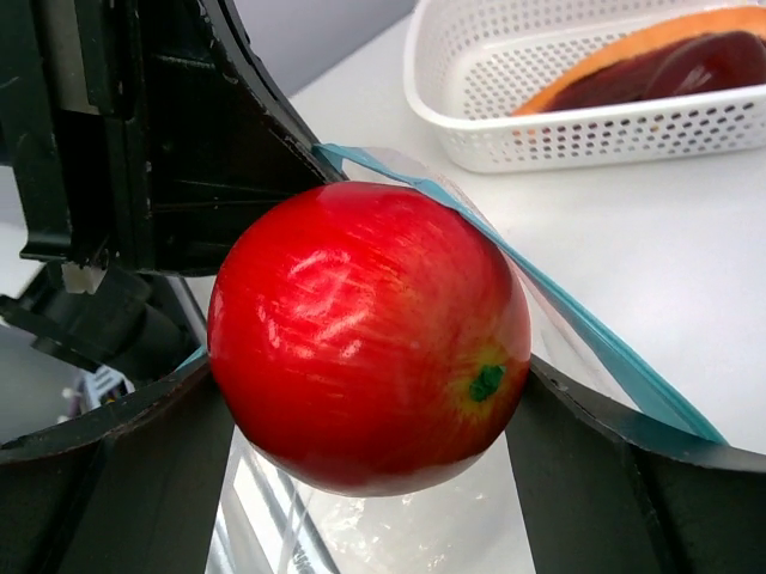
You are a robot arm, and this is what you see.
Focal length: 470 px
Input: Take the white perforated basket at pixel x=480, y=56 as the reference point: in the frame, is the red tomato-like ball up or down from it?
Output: down
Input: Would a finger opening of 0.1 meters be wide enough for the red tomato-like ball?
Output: yes
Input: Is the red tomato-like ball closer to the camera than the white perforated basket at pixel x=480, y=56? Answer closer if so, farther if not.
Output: closer
